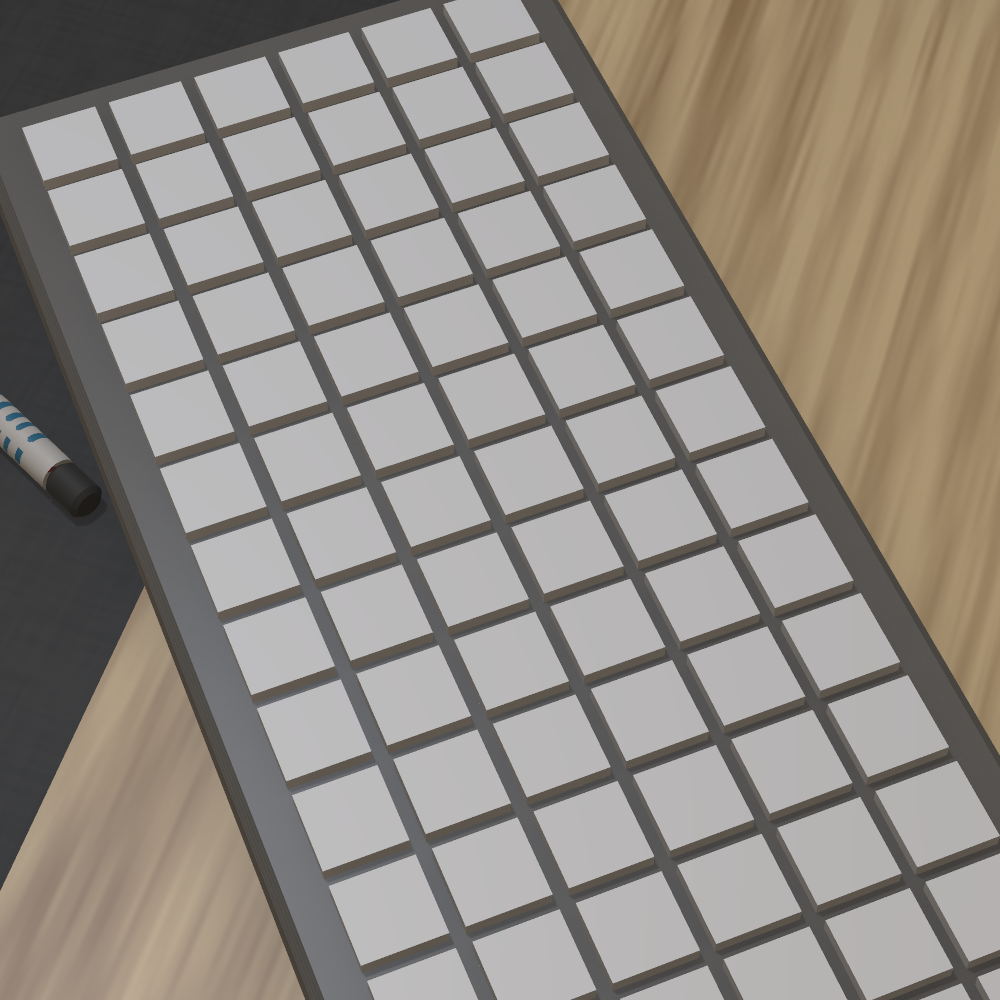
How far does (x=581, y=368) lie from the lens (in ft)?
1.684

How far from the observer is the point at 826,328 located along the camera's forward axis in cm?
54.0

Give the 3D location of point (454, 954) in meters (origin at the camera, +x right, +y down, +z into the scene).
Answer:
(-0.008, 0.077, 0.443)

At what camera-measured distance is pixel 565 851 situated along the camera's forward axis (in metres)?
0.453

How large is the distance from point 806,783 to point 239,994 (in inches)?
4.16

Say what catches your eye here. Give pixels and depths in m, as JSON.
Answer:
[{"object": "keyboard", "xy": [496, 534], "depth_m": 0.491}]

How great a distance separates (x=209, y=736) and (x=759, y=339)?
14.6 centimetres

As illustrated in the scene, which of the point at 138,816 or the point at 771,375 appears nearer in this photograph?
the point at 138,816

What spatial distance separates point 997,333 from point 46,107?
20.6cm

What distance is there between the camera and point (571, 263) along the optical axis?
1.747 ft

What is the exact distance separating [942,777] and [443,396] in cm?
12.4

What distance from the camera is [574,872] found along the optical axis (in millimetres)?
451

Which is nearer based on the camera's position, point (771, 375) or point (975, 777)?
point (975, 777)

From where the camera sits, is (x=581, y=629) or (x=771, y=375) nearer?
(x=581, y=629)

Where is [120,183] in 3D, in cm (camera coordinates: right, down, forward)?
(-7.8, -6.5, 54.2)

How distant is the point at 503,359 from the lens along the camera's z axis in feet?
1.689

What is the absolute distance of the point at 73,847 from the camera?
474mm

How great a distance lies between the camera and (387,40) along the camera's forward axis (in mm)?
565
